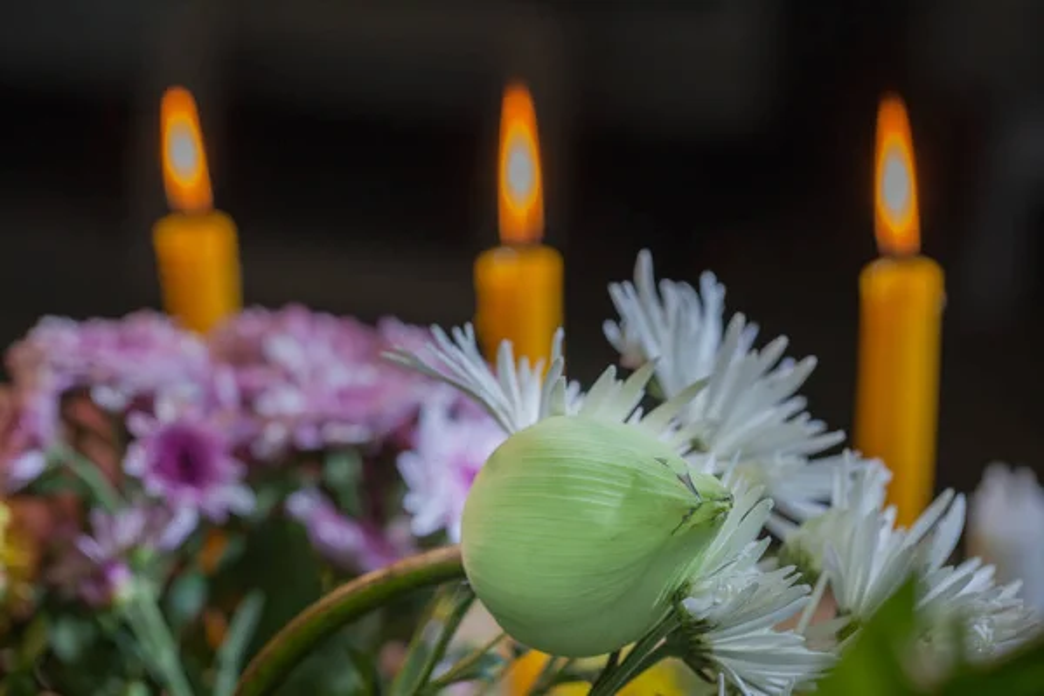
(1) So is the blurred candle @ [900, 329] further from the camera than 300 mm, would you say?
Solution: Yes
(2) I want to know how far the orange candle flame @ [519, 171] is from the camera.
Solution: 442 mm
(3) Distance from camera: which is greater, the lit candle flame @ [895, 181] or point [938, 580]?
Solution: The lit candle flame @ [895, 181]
